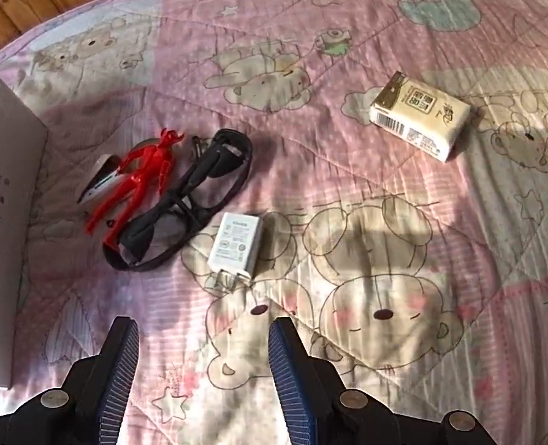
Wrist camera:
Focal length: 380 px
Q1. Is pixel [106, 300] more than 0.57 m from where the picture was taken? Answer yes or no.
A1. No.

Q2. Guess how far pixel [259, 163] is from the lens. Round it.
A2. About 0.31 m.

Q3. What's the spatial distance between pixel [259, 163] and pixel [171, 417]? Round it.
A3. About 0.21 m.

Q4. Looking at this photo, is pixel [290, 132] farther from the camera than pixel [370, 317]? Answer yes or no.
A4. Yes.

Q5. Say whether pixel [66, 426] is located less than 0.11 m from the camera that shot this. Answer yes or no.
A5. Yes.

Q6. Pixel [171, 417] is how far from the camera? Round it.
A6. About 0.23 m.

Q7. For the log: distance between pixel [290, 132] and pixel [106, 300]? Round it.
A7. About 0.21 m.

Q8. What's the distance between pixel [303, 130] and pixel [66, 426]? Round it.
A8. About 0.29 m.

